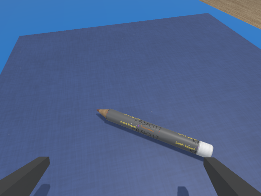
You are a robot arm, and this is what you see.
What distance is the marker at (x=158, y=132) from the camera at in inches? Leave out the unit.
6.2

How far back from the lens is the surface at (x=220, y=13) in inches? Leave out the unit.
14.9

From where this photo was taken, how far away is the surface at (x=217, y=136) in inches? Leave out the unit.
6.5

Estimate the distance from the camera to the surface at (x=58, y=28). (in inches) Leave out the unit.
13.7

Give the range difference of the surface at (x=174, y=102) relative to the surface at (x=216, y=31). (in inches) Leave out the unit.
-4.5

